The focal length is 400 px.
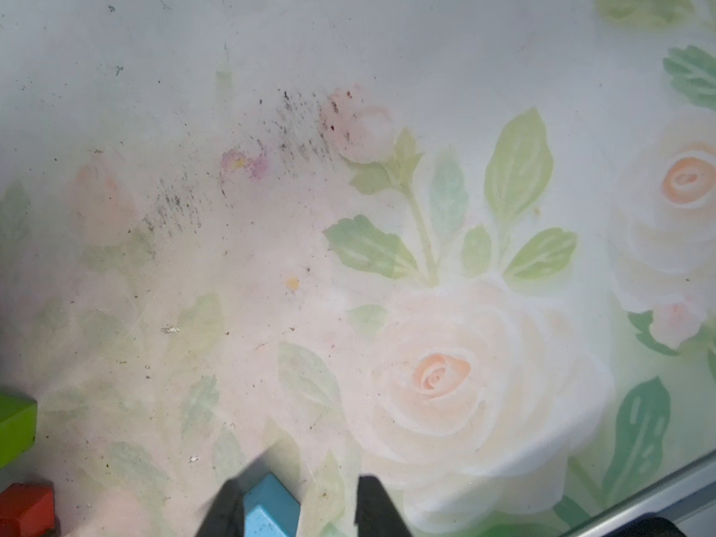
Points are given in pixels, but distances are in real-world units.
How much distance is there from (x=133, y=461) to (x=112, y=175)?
172 mm

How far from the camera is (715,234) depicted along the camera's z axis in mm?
230

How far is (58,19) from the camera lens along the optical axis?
8.21 inches

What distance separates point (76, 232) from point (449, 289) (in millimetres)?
227

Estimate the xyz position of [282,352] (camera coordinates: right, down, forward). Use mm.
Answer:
(-46, 47, 234)

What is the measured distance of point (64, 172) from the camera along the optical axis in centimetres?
21.9

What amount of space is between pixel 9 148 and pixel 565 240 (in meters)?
0.330

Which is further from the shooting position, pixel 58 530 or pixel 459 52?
pixel 58 530

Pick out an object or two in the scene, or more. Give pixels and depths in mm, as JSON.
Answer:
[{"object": "light-blue brick", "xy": [269, 518], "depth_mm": 214}]

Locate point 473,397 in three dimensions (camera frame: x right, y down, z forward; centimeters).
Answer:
(6.1, 6.7, 23.8)

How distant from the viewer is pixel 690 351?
0.775 feet

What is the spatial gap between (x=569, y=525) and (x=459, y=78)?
0.235 meters

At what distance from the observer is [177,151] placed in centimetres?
21.9

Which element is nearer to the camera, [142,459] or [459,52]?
[459,52]

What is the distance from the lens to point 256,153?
0.723ft

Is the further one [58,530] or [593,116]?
[58,530]

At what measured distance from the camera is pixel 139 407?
0.236 m

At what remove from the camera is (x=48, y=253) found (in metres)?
0.224
